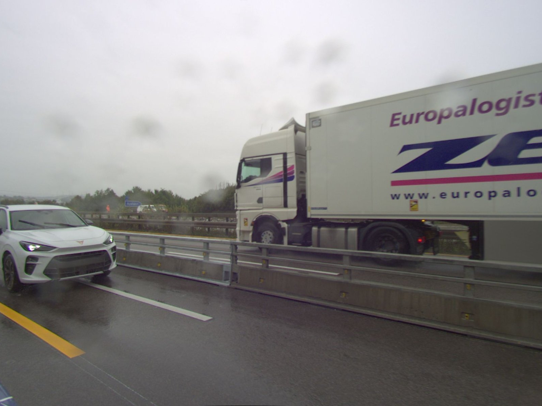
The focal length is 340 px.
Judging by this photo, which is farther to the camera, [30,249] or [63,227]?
[63,227]

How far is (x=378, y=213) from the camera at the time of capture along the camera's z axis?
8328mm

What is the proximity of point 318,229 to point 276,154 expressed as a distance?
2.62 meters

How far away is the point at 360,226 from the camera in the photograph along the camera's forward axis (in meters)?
8.48

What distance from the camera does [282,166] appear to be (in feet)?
32.7

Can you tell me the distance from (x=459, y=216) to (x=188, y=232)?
14790 millimetres

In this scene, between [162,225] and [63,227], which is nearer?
[63,227]

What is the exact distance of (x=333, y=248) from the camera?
9138 mm

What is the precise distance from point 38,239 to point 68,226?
1375mm

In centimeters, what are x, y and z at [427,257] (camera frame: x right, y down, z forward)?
(192, 66, 432)

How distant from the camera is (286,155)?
394 inches

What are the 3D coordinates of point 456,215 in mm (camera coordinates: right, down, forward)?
(3863, 248, 7386)

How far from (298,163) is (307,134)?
844mm

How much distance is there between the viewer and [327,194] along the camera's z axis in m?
9.28

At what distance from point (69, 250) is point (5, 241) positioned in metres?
1.14

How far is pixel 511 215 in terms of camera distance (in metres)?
6.83

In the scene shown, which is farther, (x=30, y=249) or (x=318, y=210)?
(x=318, y=210)

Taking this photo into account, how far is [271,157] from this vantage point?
33.1ft

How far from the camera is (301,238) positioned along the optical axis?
959cm

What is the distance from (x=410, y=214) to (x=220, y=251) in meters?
6.02

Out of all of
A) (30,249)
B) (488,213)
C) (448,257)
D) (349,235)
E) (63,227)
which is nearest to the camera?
(448,257)

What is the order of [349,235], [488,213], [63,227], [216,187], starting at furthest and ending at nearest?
1. [216,187]
2. [349,235]
3. [63,227]
4. [488,213]

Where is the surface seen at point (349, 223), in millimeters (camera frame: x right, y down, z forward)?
(2039, 524, 8947)
